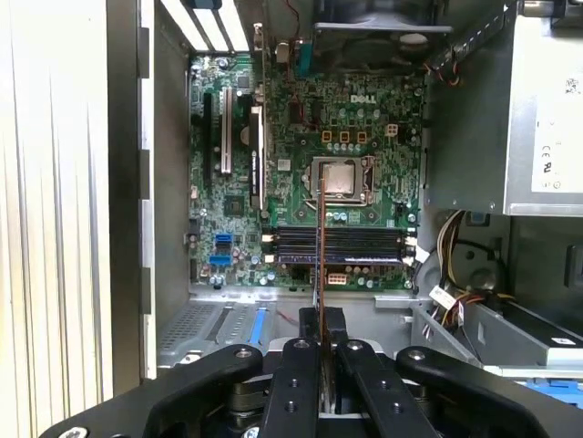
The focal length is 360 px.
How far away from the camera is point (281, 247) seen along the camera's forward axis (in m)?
0.381

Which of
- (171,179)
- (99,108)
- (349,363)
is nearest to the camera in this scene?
(349,363)

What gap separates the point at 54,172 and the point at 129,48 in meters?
0.242

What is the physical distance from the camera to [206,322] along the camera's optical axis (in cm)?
33.6

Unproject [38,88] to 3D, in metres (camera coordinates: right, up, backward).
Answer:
(-0.276, 0.146, -0.387)

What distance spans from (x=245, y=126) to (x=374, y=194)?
15.4 cm

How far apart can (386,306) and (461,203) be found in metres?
0.150

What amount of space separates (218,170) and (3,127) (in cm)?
24.5

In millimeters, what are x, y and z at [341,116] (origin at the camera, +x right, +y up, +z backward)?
(51, 111, -377)

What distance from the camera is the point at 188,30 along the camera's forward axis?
1.058 ft

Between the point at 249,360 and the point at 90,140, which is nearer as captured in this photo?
the point at 249,360

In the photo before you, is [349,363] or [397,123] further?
[397,123]

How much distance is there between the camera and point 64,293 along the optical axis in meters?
0.408

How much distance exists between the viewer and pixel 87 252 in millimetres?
403

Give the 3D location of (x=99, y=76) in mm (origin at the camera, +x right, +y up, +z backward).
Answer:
(-208, 158, -385)

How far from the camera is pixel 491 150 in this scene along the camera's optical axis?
258 millimetres

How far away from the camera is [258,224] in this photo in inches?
15.31

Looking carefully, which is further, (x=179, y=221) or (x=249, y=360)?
(x=179, y=221)

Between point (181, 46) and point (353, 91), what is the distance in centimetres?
17.8

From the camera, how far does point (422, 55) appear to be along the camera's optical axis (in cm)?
27.8

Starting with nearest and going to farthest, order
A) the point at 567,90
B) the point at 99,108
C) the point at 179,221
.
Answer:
the point at 567,90, the point at 179,221, the point at 99,108

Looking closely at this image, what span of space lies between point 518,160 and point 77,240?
43.0 cm

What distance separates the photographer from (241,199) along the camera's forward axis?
15.20 inches
